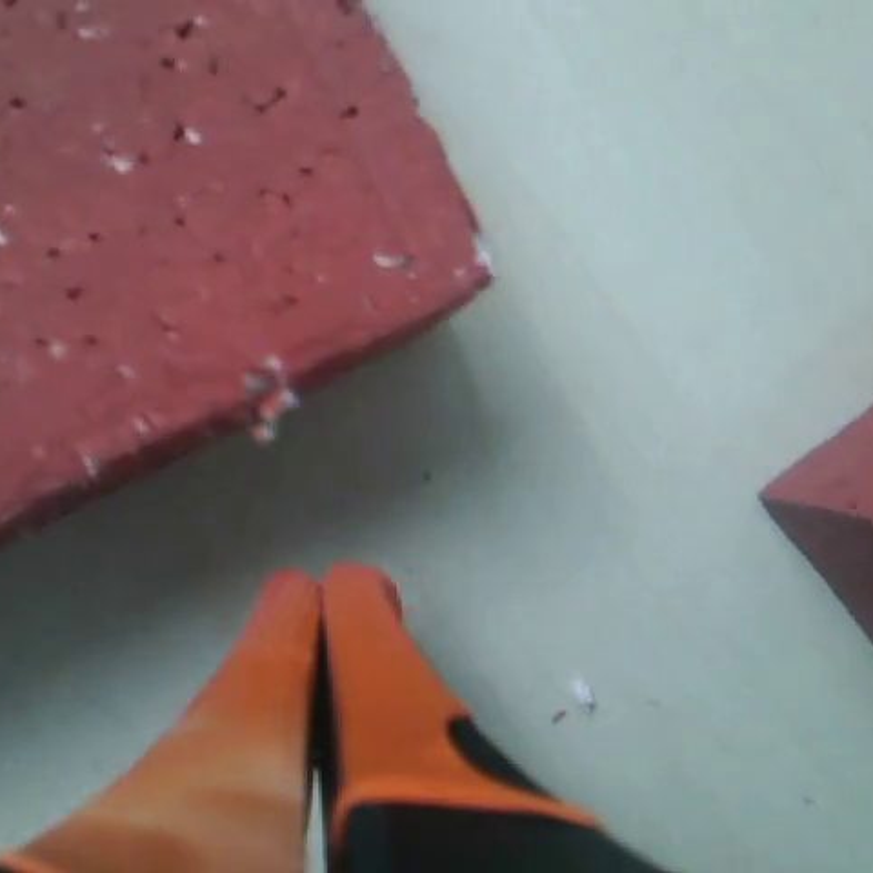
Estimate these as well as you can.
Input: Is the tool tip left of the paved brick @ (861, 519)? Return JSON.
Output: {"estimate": true}
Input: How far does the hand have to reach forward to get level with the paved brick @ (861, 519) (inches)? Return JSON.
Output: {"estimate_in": 0.2}
